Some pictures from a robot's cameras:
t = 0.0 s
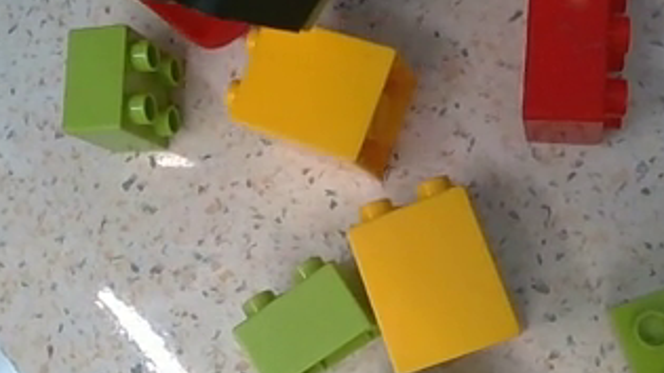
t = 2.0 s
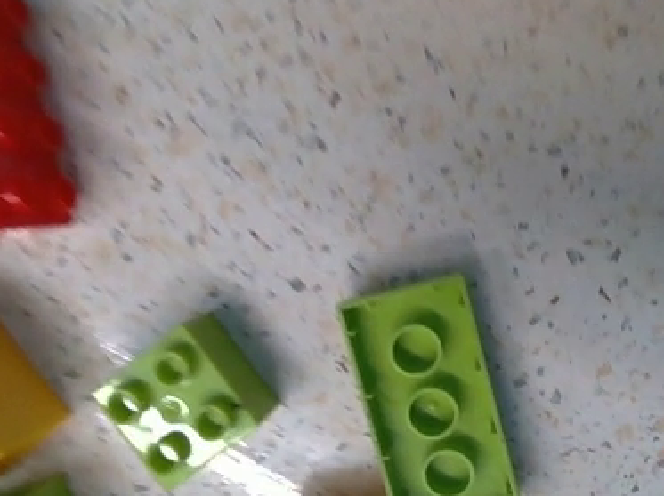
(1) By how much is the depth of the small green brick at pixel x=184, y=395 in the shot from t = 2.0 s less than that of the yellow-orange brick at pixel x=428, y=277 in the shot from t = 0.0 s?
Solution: 30mm
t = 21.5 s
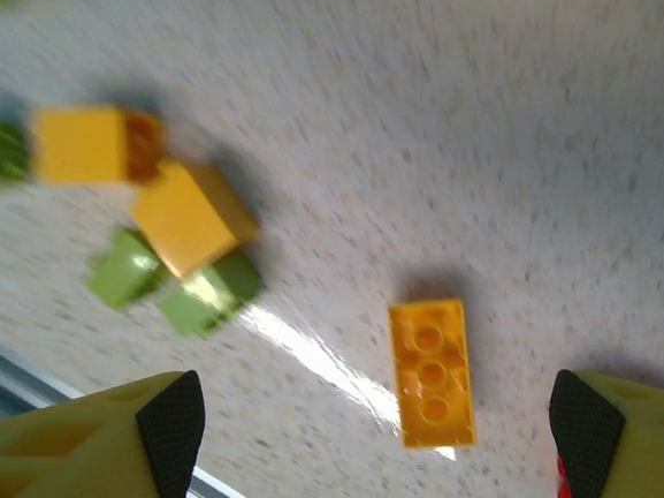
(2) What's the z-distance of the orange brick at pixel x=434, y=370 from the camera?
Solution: 189mm
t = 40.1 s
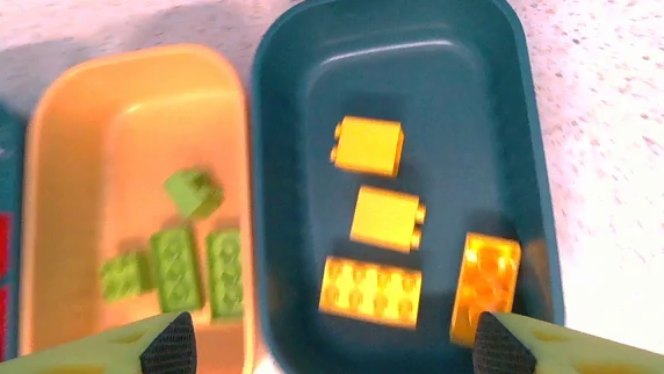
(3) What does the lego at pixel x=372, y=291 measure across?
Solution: 36mm
